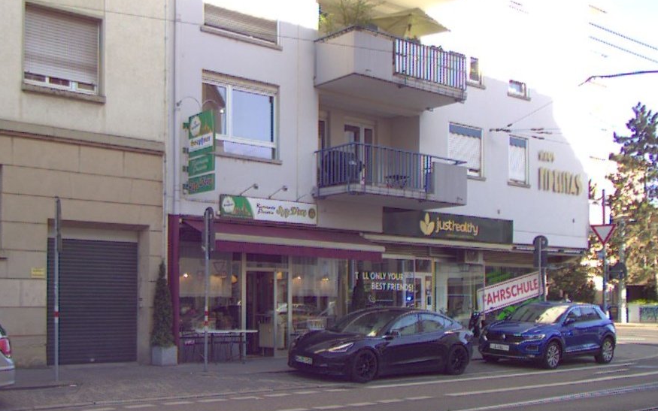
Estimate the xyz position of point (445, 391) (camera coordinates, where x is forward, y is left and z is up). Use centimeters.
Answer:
(1206, -182, -286)

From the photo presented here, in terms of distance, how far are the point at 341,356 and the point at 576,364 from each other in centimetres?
621

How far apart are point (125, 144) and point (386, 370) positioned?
23.9 feet

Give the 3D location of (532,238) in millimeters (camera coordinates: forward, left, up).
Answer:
(23206, -5824, -1001)

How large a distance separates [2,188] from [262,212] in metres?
6.54

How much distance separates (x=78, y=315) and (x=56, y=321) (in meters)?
0.55

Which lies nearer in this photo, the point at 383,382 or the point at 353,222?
the point at 383,382

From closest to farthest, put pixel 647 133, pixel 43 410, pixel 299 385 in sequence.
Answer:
pixel 43 410, pixel 299 385, pixel 647 133

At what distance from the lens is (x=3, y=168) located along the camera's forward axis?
13858 millimetres

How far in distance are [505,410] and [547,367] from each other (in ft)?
24.9

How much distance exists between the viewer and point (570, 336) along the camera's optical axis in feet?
64.1

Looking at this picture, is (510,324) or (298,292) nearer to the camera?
(510,324)

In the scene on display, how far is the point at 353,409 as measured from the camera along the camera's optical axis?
972 cm

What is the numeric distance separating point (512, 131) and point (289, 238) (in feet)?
36.0

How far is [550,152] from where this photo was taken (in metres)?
27.2

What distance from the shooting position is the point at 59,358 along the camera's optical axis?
14.6 metres

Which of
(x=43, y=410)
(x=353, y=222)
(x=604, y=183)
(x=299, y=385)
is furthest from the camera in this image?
(x=604, y=183)

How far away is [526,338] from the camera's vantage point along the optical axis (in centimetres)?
1858

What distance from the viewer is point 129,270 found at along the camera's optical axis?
16054mm

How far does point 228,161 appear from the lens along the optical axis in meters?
17.7

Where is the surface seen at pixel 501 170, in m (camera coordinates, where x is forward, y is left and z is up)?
(25.25, -5.35, 0.99)

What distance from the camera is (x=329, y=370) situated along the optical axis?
15235 millimetres
